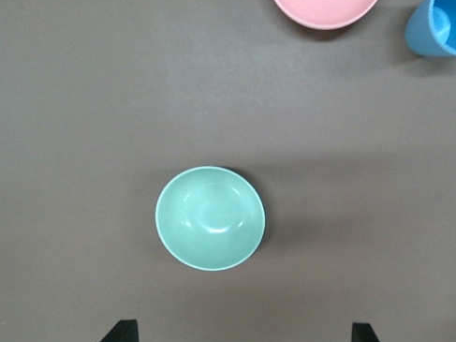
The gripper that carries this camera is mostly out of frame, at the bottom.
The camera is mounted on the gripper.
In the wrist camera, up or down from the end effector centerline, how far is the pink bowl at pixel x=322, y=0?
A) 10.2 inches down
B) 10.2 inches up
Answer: B
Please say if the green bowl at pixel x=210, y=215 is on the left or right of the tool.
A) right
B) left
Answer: B
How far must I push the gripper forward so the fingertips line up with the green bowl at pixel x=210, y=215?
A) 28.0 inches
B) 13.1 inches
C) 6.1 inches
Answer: B
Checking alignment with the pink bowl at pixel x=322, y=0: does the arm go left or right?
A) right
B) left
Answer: A
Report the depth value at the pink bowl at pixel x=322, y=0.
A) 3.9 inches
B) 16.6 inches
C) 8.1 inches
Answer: B
